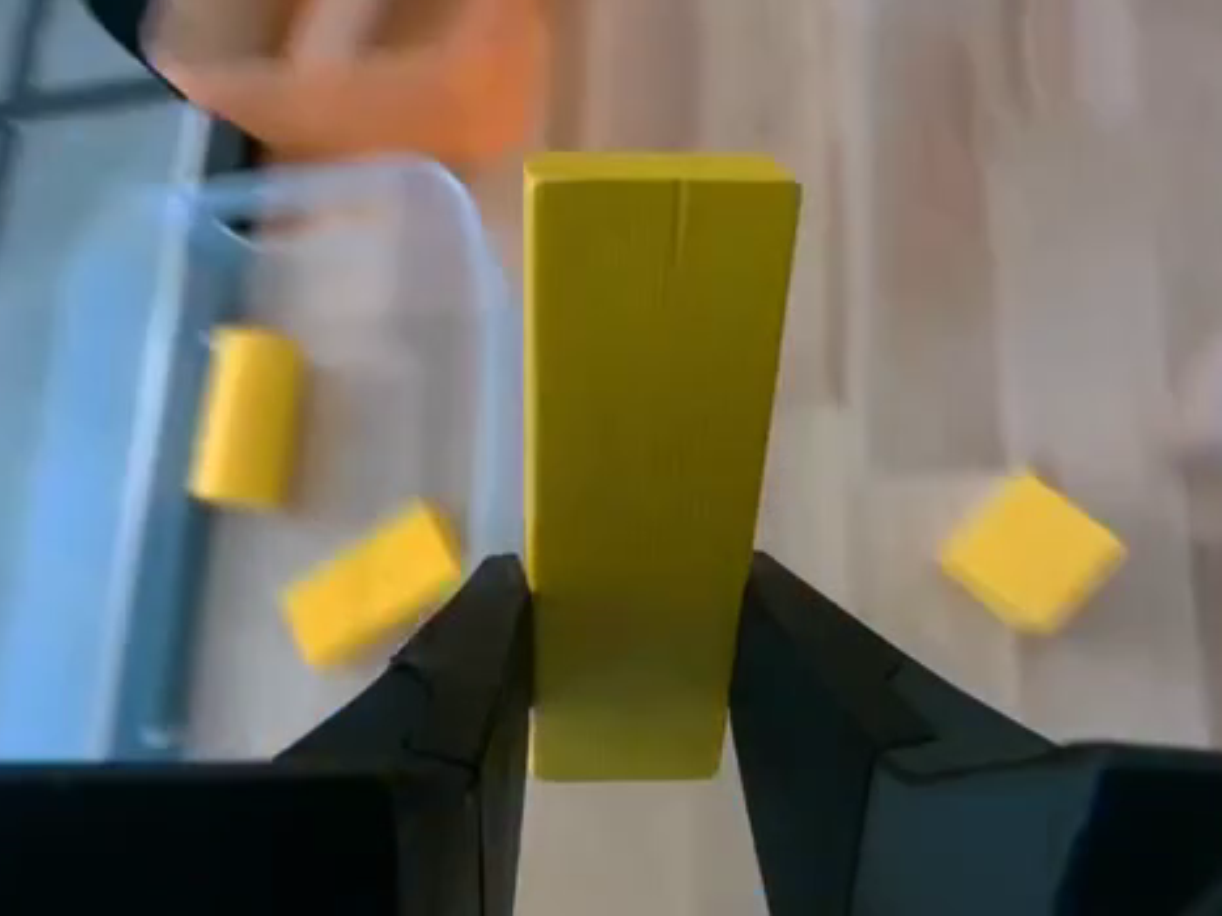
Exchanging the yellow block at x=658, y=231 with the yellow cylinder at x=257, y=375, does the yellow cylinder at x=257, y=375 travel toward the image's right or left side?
Right
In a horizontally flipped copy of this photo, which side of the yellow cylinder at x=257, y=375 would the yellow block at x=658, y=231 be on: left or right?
Left
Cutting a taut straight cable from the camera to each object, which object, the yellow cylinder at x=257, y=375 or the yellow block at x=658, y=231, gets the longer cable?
The yellow cylinder
